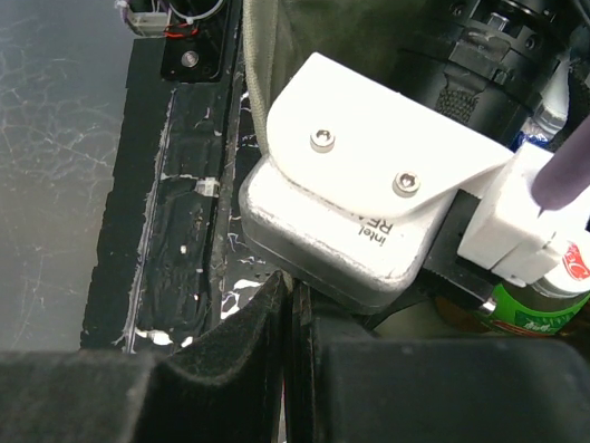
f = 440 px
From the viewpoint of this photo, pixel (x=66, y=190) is 19 in away.
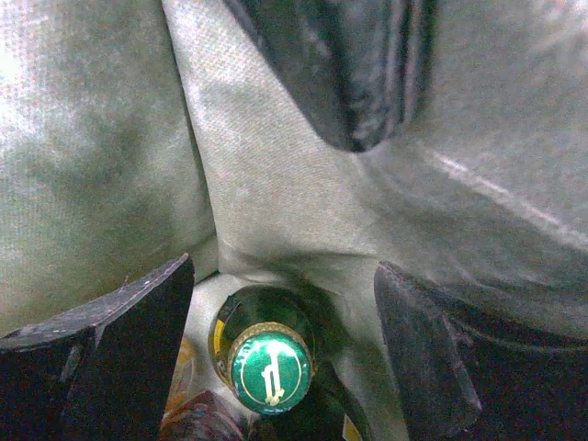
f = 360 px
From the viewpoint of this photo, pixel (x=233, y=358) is 4 in away.
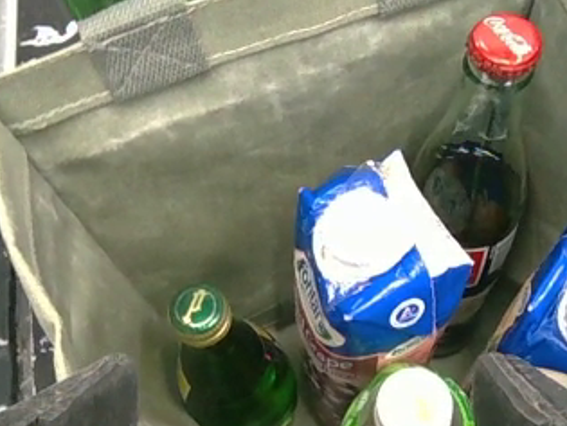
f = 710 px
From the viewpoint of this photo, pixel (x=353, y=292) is 11 in away.
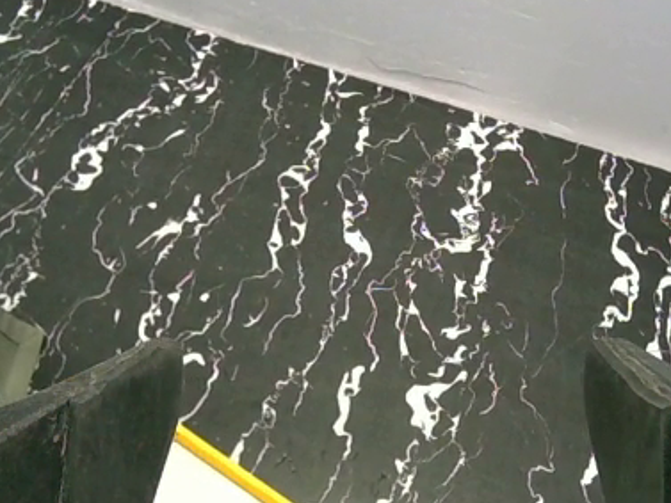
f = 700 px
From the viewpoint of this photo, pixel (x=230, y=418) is 18 in away.
